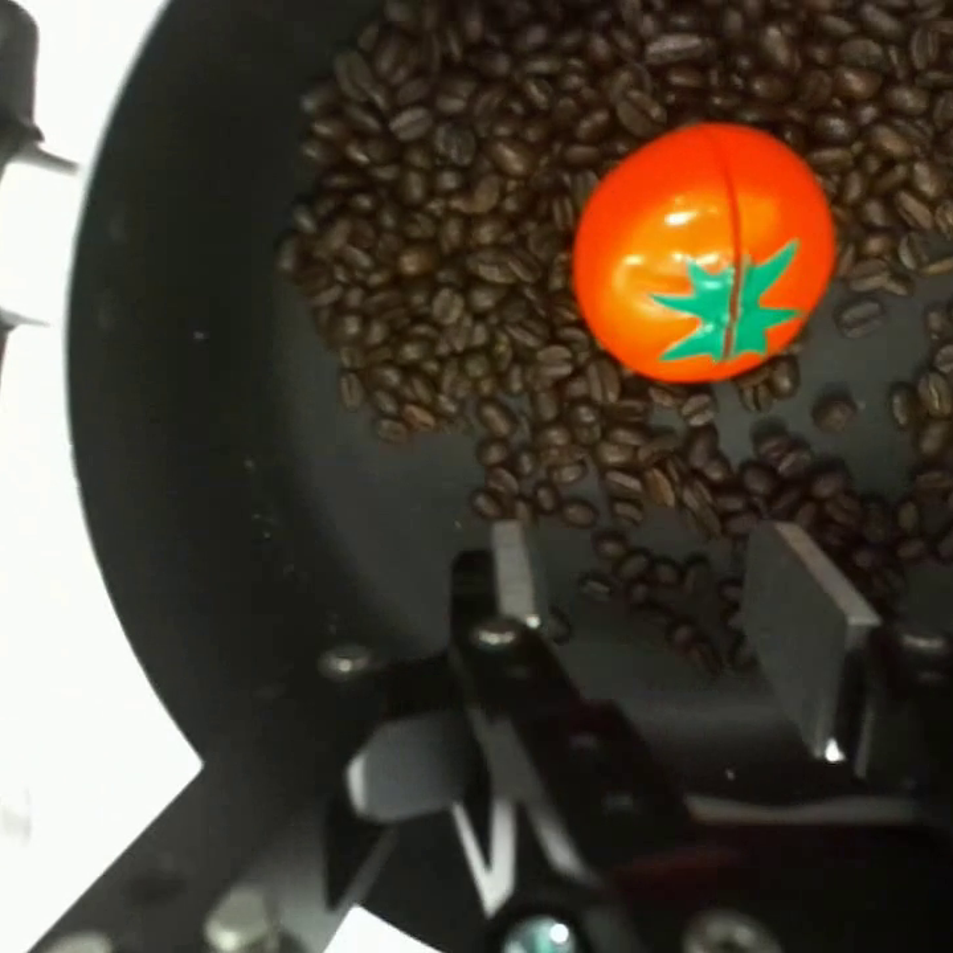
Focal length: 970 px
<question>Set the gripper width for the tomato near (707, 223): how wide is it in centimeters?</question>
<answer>About 5.9 centimetres</answer>
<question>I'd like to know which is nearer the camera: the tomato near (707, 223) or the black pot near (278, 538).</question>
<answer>The tomato</answer>
